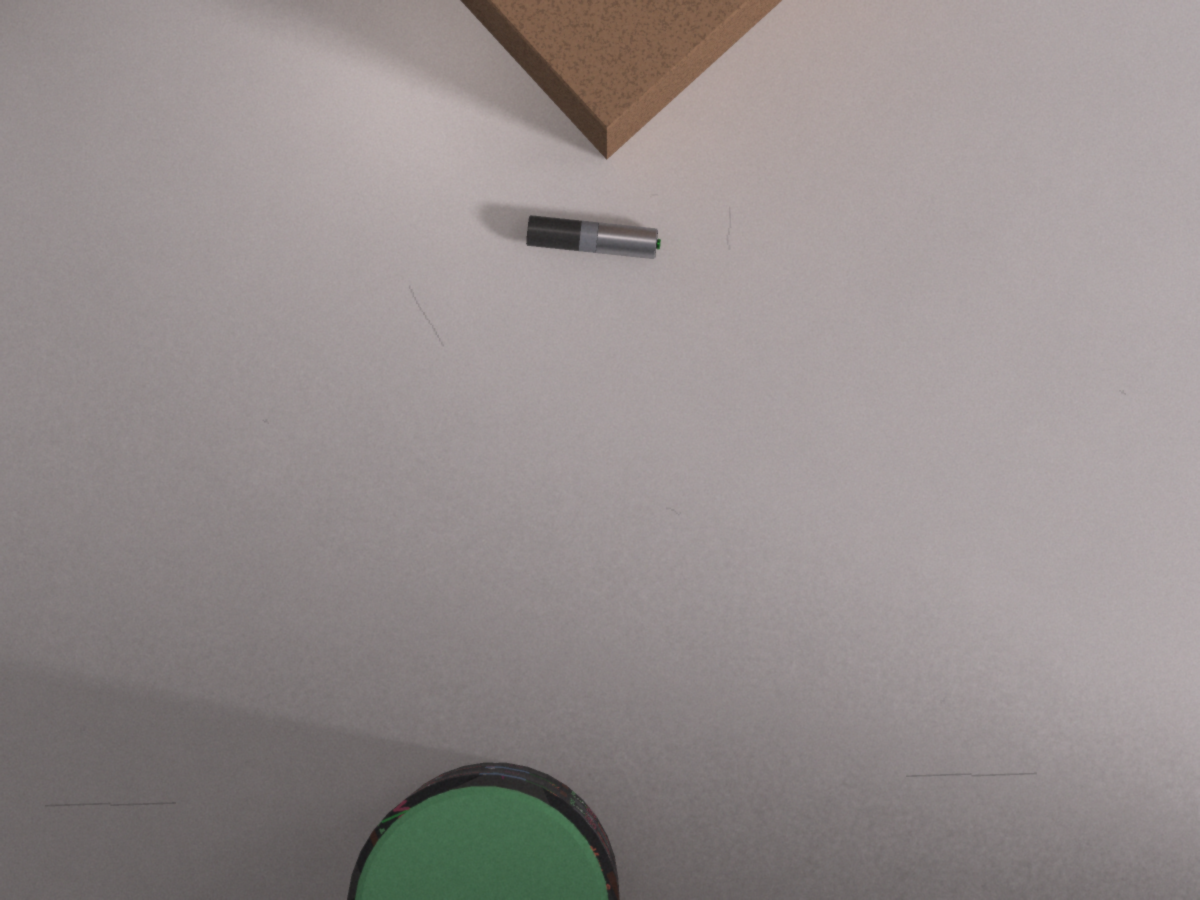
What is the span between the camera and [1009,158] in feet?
4.333

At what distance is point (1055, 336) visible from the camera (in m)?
1.318

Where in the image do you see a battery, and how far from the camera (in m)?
(592, 237), 1.309 m

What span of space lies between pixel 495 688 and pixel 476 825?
5.87 inches

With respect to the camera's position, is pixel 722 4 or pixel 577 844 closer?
pixel 577 844

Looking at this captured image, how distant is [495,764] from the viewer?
128.4cm

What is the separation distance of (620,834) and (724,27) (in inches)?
10.81

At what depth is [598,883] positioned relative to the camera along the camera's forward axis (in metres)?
1.166

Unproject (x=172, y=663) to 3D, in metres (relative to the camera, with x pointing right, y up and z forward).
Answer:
(-0.145, -0.072, 1.312)

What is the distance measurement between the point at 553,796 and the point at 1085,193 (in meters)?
0.296

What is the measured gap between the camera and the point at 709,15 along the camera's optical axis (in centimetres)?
124.6

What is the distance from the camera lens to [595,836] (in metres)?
1.186

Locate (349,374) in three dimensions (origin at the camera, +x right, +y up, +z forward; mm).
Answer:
(-85, 26, 1317)

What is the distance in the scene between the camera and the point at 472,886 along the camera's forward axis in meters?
1.166

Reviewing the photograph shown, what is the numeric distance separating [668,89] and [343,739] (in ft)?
0.804

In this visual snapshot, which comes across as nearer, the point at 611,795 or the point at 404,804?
the point at 404,804

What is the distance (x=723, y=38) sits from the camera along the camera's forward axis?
1.280 metres

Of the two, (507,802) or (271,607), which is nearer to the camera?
(507,802)
